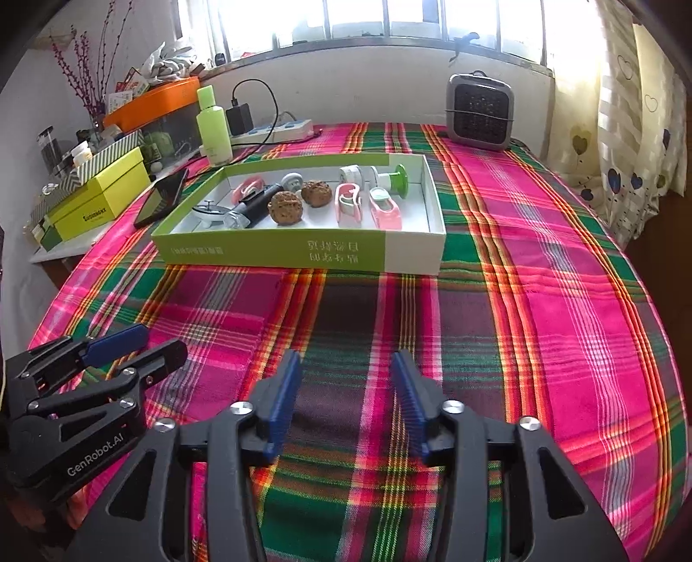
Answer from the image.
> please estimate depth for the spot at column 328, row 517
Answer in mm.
86
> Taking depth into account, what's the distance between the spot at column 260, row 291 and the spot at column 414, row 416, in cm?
14.0
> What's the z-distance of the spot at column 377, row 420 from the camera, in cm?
11.8
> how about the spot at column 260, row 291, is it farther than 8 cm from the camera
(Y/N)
Y
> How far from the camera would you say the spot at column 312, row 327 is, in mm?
159
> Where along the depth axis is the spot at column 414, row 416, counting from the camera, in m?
0.078
